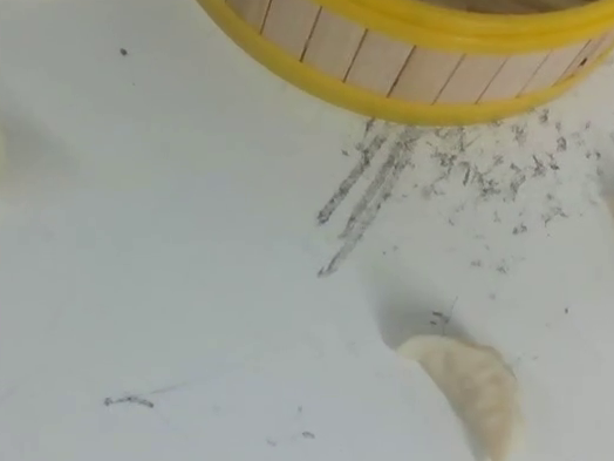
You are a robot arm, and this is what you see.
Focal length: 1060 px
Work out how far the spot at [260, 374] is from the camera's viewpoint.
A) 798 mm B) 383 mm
B)
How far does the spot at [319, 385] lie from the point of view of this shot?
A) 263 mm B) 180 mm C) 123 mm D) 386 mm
D)
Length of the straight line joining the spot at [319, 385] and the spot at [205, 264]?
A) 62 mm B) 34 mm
A)
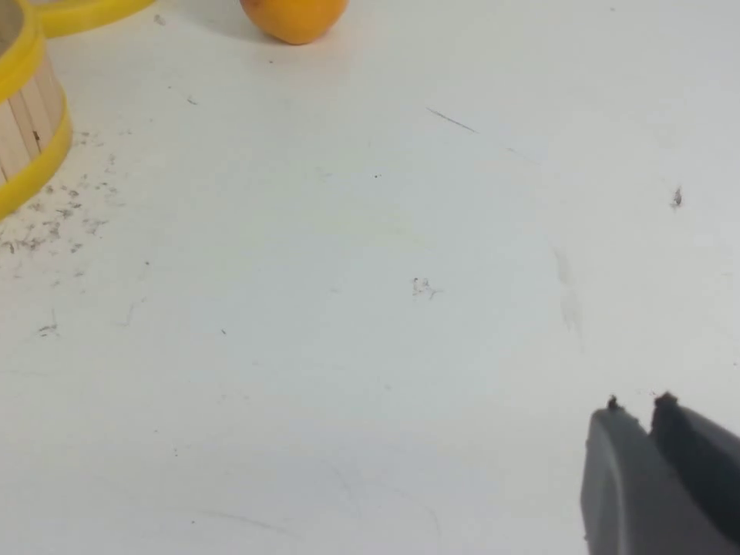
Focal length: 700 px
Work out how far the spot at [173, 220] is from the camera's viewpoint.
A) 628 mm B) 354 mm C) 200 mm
B)
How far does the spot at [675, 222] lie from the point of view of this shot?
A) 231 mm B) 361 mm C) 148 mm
B)
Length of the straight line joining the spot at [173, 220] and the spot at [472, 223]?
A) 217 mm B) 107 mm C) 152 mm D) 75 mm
C)
